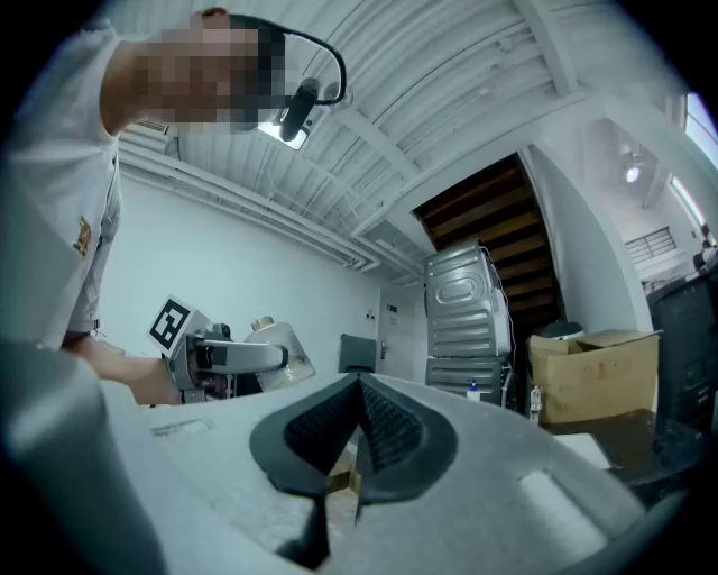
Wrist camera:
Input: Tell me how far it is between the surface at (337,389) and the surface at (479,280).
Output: roughly 1.2 m
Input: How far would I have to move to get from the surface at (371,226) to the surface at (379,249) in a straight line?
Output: They're about 0.4 m apart.
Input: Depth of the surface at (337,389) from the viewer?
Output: Looks like 0.1 m.
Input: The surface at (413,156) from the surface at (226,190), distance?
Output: approx 2.1 m
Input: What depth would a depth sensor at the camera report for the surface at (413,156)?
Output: Maybe 1.4 m.
